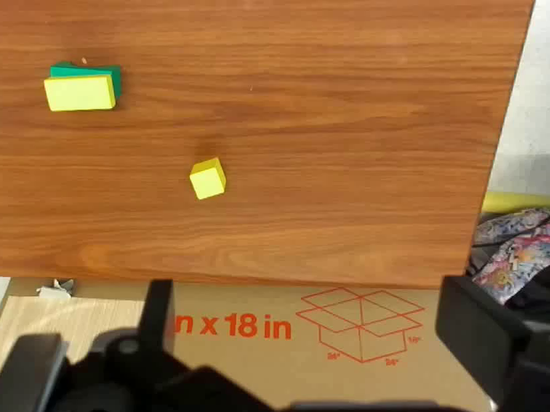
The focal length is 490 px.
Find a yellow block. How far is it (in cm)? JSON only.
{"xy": [79, 94], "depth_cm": 45.1}
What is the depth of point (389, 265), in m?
0.560
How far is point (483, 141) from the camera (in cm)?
47.6
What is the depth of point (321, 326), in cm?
57.2
